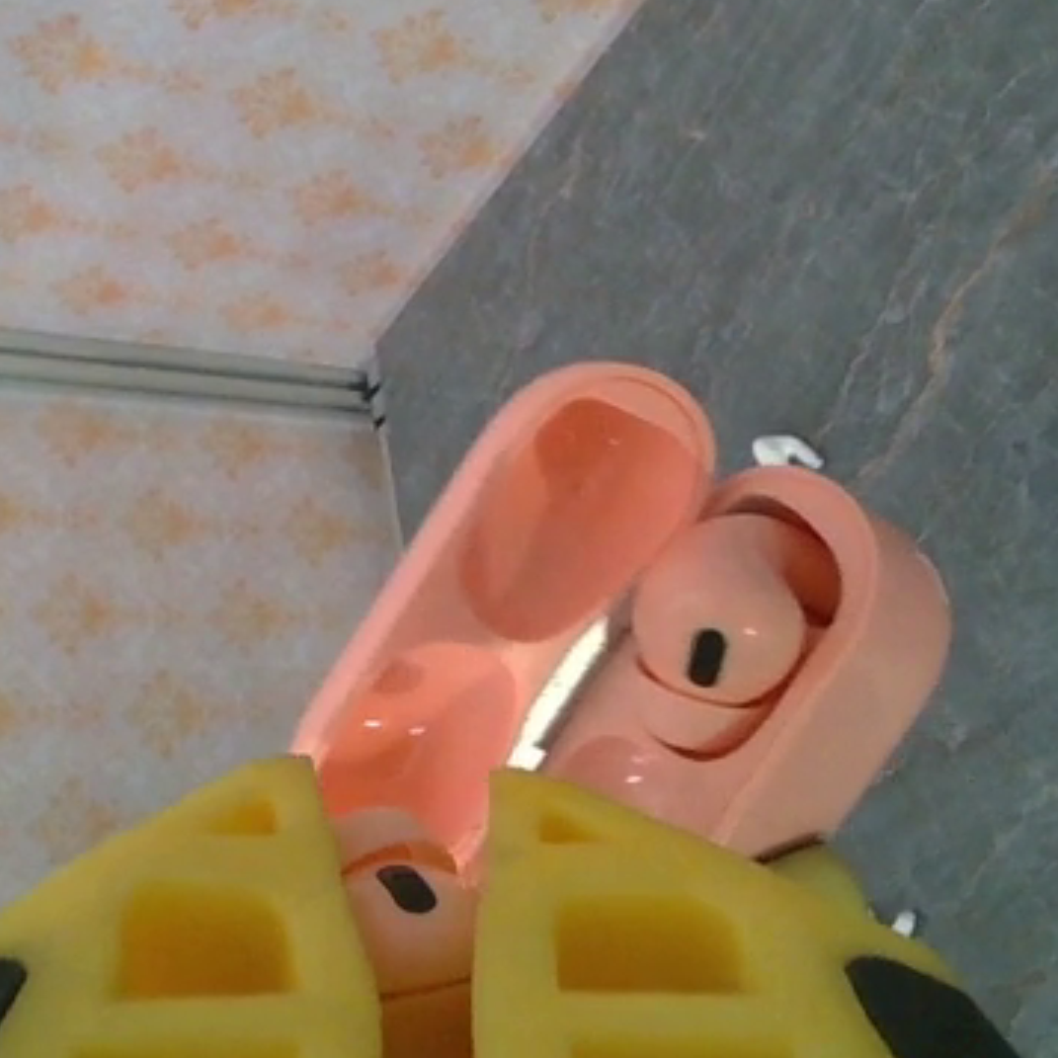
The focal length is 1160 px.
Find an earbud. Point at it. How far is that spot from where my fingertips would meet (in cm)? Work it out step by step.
Where the fingertips would meet: pixel (434, 829), depth ≈ 9.3 cm
Earbud: pixel (389, 884), depth ≈ 7.5 cm
Ahead = object depth − fingertip depth = 7.5 − 9.3 = -1.8 cm
Right of the fingertips ≈ -0.3 cm
Down from the fingertips ≈ -0.3 cm
Total distance = √(ahead² + right² + down²) = √((-1.8)² + (-0.3)² + (-0.3)²) = 1.8 cm
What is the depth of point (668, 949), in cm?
7.1
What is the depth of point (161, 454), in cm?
89.1
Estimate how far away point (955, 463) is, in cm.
43.4
